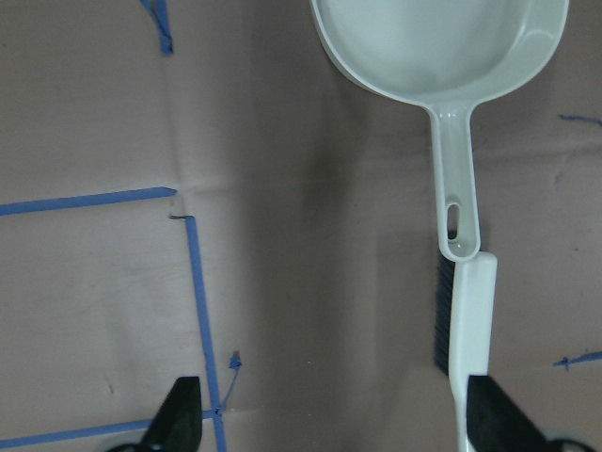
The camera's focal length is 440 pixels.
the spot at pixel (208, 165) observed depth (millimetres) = 386
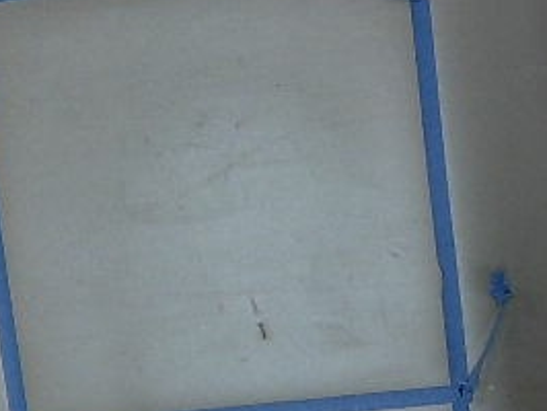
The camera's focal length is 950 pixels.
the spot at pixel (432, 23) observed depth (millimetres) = 481
